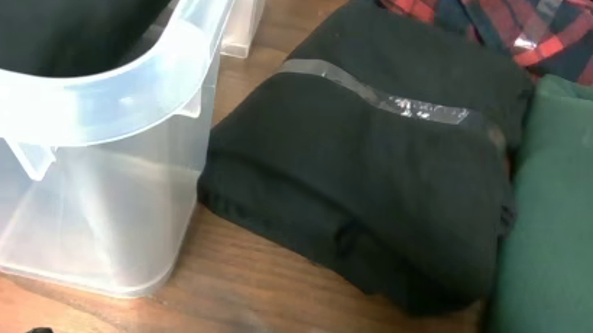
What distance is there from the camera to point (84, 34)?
0.630ft

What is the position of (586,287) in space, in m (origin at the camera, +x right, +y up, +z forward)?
(0.115, -0.048, 0.182)

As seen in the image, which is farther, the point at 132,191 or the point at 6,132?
the point at 132,191

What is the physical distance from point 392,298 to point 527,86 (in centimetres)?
14.0

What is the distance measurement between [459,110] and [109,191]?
16.7 cm

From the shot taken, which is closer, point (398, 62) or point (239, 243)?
point (239, 243)

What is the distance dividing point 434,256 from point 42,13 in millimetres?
185

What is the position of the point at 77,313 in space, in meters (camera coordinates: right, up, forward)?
(-0.092, -0.061, 0.191)

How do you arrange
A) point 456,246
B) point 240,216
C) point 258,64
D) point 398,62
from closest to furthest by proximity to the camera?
point 456,246, point 240,216, point 398,62, point 258,64

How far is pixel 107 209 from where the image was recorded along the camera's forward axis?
14.2 centimetres

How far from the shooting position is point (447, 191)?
0.652ft

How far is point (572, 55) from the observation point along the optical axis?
288 mm

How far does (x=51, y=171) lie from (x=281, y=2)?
0.261 metres

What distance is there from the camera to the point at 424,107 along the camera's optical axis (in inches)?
9.15

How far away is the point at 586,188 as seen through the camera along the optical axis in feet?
0.684

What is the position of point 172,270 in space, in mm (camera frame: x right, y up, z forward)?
(-56, -47, 208)

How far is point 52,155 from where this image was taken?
0.116 meters

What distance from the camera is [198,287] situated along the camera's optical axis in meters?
0.205

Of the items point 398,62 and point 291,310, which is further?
point 398,62

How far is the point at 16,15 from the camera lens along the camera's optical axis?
187mm

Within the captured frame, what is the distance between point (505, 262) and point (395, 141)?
0.070 meters

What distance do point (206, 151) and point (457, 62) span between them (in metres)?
0.145

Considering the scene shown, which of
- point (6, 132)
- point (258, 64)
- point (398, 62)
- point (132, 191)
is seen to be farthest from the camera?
point (258, 64)
